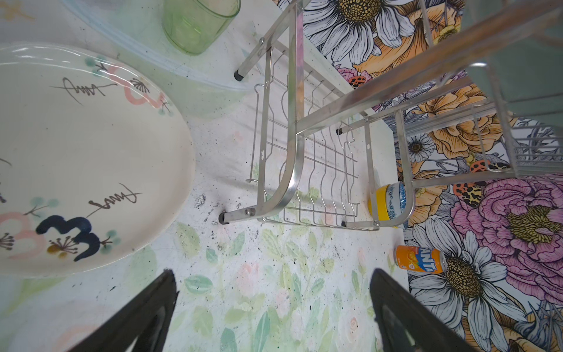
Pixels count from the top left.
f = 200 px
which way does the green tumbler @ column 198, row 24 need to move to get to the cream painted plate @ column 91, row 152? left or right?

left

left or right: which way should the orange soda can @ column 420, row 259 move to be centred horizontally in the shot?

left

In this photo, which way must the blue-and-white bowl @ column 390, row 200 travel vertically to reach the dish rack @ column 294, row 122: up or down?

up

